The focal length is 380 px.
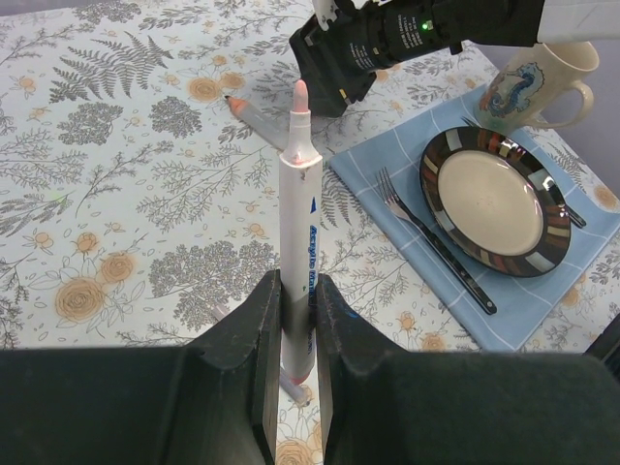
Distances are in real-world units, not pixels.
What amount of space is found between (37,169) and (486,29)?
16.88 inches

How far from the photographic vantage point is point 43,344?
317mm

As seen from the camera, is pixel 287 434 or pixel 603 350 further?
pixel 603 350

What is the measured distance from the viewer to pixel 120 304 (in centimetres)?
34.5

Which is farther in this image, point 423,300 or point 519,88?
point 519,88

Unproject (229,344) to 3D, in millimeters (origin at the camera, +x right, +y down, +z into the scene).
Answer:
(-15, 23, 80)

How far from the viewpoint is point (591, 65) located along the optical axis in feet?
1.581

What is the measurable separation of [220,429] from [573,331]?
1.790ft

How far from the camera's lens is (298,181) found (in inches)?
4.03

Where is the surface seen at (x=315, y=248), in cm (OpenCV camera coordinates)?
(0.4, 0.4, 11.8)

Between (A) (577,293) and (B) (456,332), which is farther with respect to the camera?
(A) (577,293)

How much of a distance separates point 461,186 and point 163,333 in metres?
0.404

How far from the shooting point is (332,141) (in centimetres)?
49.3

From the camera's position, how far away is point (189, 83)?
0.475 m

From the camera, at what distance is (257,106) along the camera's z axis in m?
0.487

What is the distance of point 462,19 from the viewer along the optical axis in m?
0.292

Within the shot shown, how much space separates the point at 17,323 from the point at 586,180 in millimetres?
763

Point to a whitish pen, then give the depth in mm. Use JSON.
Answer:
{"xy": [298, 194], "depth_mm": 105}
